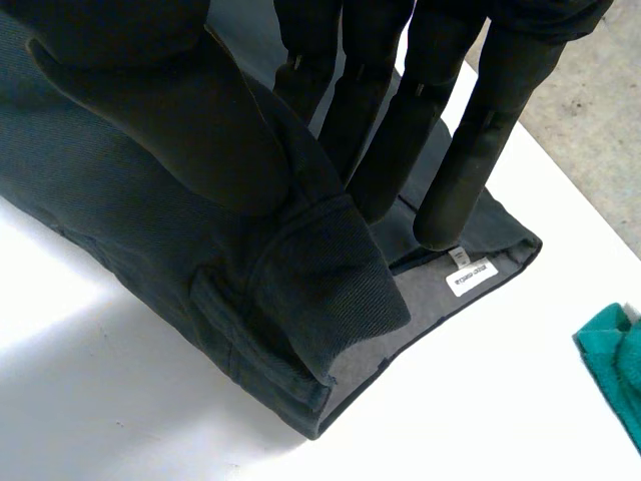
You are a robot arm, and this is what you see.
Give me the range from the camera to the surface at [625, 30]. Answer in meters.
0.548 meters
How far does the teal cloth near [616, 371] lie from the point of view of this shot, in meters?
0.325 meters
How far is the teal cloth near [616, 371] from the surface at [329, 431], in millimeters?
280 millimeters
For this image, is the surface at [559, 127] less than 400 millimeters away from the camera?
no
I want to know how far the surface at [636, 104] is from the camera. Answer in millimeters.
563 millimeters
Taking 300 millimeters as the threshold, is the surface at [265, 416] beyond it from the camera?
no
